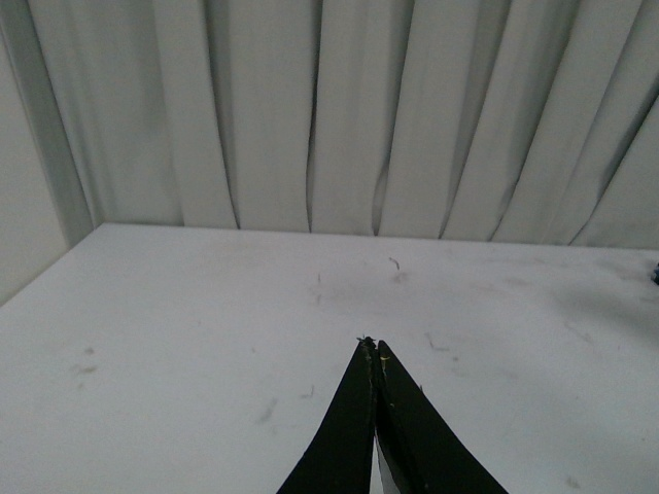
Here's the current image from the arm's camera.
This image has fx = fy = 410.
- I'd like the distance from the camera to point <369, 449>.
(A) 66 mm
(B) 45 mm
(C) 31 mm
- A
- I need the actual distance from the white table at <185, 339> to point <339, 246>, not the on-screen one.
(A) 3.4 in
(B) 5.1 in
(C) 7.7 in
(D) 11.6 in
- D
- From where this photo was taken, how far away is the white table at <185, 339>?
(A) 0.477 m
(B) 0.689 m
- A
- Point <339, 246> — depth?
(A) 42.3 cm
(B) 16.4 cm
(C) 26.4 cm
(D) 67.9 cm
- D
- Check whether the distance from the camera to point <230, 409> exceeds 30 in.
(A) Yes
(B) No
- B
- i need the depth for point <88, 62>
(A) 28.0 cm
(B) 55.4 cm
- B
